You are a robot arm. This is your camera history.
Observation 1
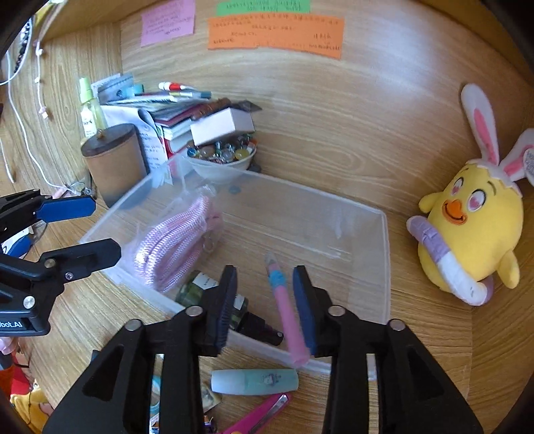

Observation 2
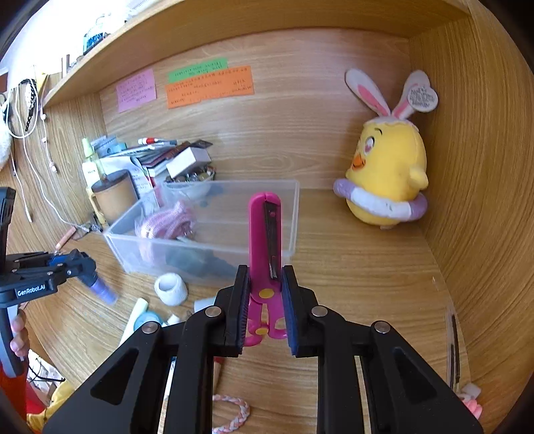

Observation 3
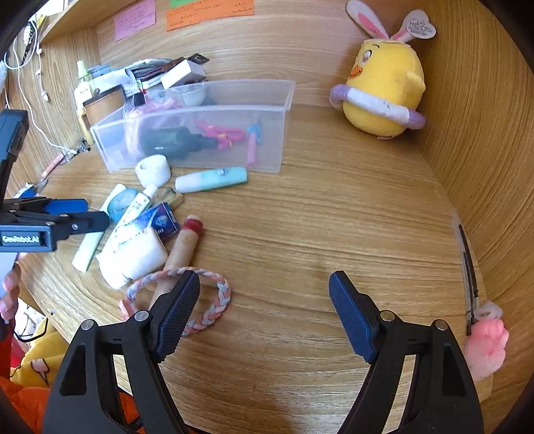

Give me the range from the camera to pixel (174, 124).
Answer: 18.0 cm.
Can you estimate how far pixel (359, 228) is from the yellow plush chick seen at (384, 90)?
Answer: 20.4 cm.
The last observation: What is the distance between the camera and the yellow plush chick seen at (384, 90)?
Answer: 20.1 cm.
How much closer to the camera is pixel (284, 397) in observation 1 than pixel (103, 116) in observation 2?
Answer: 29.6 cm.
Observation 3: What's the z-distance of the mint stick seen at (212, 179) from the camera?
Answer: 19.1 cm.
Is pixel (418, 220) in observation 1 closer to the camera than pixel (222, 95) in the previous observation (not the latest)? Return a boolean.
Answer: True
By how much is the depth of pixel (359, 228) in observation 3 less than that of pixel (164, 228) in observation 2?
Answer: 10.2 cm.
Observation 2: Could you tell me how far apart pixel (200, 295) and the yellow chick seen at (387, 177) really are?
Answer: 29.0 cm.
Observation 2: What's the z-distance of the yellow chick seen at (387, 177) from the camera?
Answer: 23.9 cm.
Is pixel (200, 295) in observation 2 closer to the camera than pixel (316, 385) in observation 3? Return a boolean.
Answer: False
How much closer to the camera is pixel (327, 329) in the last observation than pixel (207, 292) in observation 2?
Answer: 13.2 cm.
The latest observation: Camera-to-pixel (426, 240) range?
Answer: 14.8 cm.
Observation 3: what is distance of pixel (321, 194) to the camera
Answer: 19.1 cm.
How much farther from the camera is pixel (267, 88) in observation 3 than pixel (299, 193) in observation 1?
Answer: 5.8 cm.
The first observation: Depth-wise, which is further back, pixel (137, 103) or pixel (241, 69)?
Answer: Pixel (241, 69).
